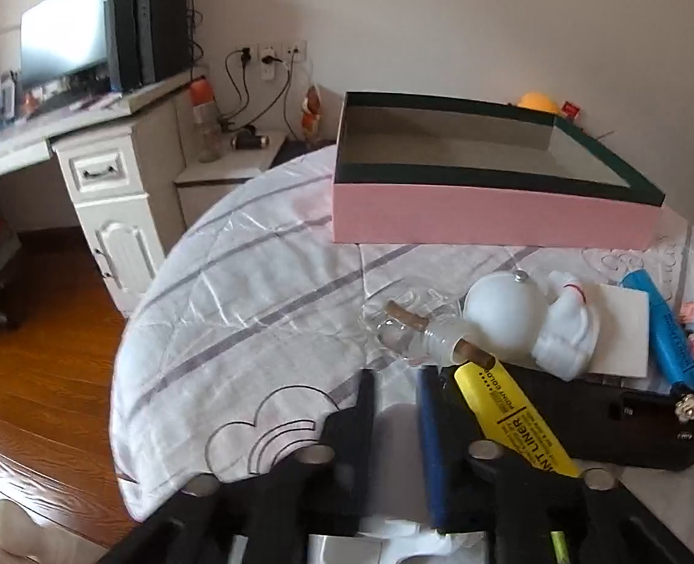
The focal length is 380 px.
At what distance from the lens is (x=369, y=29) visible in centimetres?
105.5

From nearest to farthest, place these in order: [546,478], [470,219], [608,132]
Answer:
1. [546,478]
2. [470,219]
3. [608,132]

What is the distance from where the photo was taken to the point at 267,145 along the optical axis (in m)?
1.165

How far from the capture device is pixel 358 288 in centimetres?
22.1

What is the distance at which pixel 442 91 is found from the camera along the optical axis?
118.4cm

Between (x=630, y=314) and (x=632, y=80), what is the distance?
158.1 centimetres

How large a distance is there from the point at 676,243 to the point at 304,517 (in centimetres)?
40.2

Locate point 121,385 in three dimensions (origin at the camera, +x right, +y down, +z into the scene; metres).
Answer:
(-0.127, 0.056, 0.177)

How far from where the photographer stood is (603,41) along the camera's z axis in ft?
3.174

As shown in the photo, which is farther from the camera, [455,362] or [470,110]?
[470,110]

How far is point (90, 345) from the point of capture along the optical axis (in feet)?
3.534

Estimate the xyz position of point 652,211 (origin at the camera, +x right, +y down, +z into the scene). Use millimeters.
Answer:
(253, -61, 234)

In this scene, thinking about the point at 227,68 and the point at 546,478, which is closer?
the point at 546,478

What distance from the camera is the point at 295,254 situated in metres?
0.246

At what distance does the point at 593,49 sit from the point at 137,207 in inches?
64.63

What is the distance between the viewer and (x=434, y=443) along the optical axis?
0.084m

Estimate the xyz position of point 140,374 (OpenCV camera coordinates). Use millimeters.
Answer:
(-111, 48, 174)

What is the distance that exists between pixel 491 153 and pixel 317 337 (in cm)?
33.0

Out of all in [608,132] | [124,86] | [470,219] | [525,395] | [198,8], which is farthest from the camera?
[608,132]

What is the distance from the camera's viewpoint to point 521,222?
0.248m

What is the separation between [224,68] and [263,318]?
4.168 feet

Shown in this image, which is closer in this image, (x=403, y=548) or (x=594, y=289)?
(x=403, y=548)

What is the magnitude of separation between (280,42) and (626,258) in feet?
4.087
